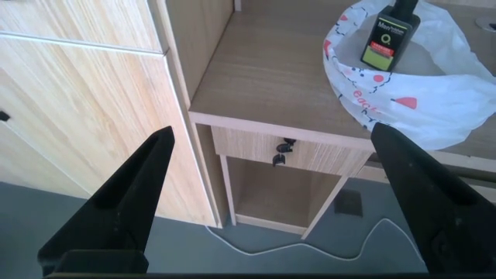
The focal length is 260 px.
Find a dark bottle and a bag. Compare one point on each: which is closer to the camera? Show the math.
Dark bottle: pixel (397, 23), depth: about 42.2 cm
Bag: pixel (431, 99), depth: about 31.7 cm
Depths: 31.7 < 42.2
Answer: bag
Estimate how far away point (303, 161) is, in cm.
50.7
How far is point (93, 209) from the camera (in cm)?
8.0
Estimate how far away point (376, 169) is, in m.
0.492
